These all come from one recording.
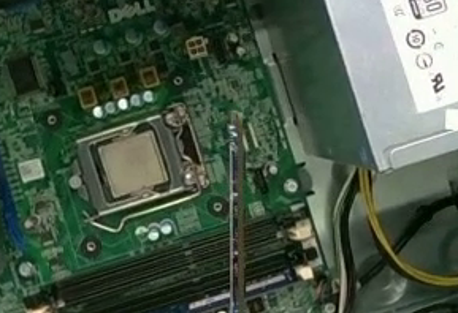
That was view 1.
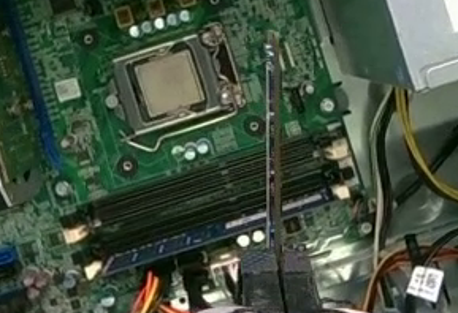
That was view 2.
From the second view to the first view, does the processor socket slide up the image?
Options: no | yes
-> no
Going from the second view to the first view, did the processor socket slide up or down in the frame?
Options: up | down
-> down
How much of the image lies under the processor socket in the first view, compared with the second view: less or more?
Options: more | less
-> less
